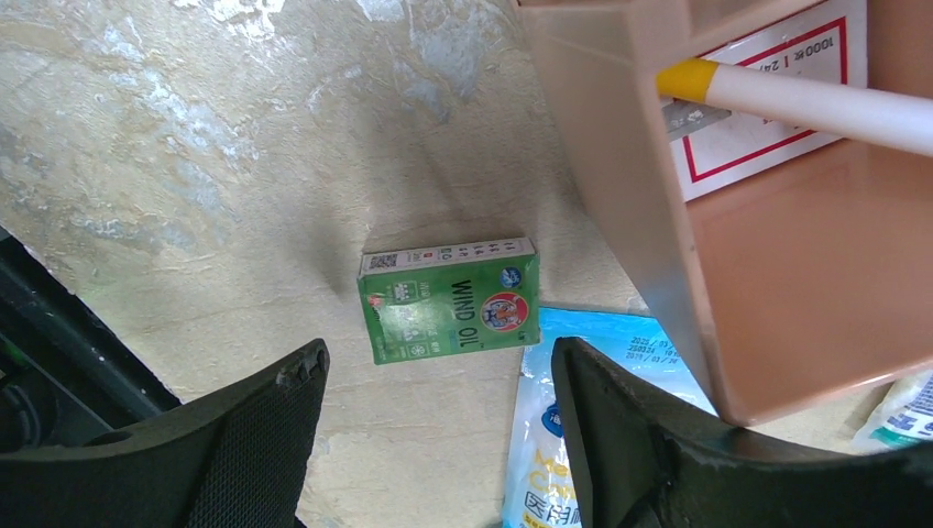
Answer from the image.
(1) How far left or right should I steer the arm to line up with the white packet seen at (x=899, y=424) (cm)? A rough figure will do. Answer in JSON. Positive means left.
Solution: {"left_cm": -19}
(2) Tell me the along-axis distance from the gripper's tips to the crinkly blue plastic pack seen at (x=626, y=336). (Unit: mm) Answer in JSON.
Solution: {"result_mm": 18}
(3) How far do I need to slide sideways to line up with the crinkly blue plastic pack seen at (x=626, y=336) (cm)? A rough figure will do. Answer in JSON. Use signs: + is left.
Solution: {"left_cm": -6}
